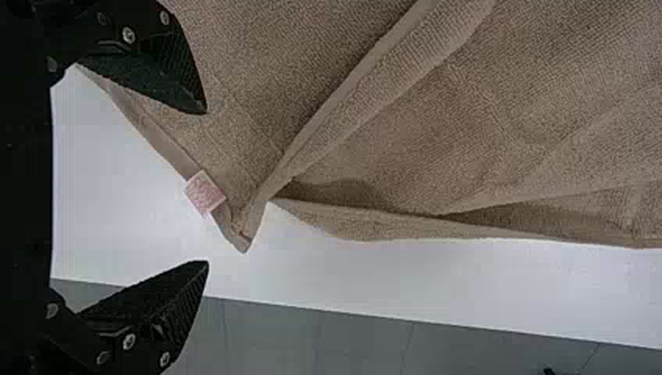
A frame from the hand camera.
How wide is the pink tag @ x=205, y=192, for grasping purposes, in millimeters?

20 millimeters

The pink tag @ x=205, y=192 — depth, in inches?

9.5 inches

